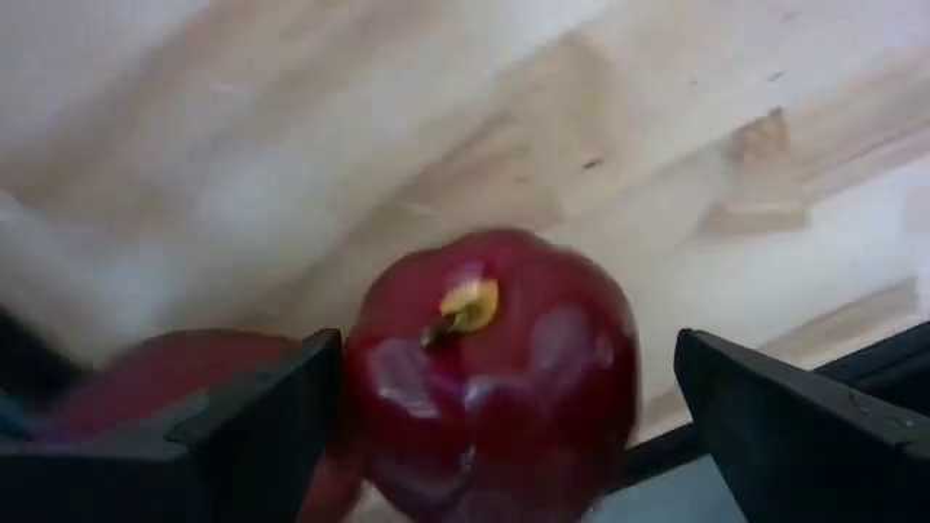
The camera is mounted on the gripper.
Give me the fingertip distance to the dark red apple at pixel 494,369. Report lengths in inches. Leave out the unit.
0.8
